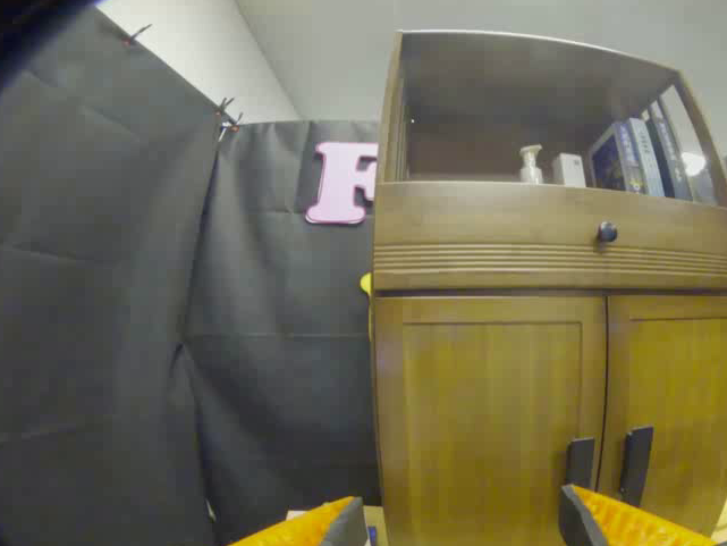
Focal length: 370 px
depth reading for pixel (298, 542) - 8.5 cm
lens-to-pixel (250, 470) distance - 68.0 cm
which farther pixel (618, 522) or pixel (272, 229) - pixel (272, 229)
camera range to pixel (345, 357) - 68.2 cm
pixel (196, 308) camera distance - 77.3 cm
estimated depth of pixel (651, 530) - 5.3 cm
